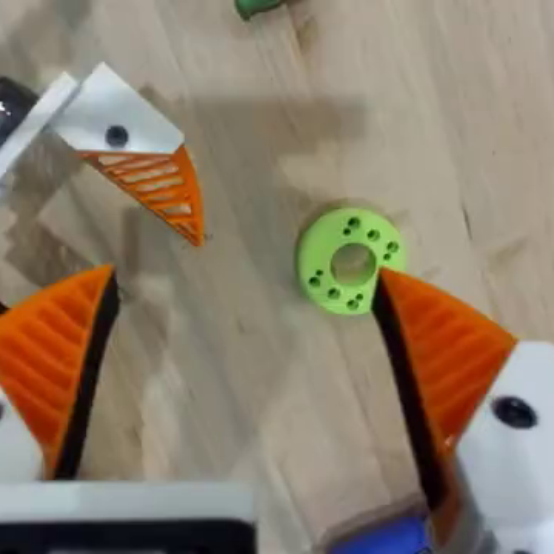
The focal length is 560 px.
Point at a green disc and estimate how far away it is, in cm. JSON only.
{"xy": [353, 245], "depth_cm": 47.2}
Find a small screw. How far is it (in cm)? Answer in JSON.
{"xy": [116, 136], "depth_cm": 27.5}
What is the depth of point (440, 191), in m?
0.469
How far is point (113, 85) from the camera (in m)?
0.266
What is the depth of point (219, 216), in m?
0.463
